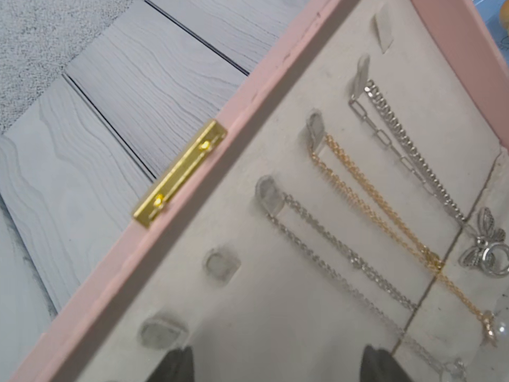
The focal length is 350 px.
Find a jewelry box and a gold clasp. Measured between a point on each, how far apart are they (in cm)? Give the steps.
Jewelry box: at (251, 269), depth: about 10.7 cm
Gold clasp: at (209, 135), depth: about 9.2 cm
Gap across the image: about 3.8 cm
Depth gap = 10.7 - 9.2 = 1.5 cm
Straight-line distance = sqrt(gap across the image^2 + depth gap^2) = sqrt(3.8^2 + 1.5^2) = 4.1 cm
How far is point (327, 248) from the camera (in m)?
0.126
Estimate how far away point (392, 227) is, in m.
0.144
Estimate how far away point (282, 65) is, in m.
0.105
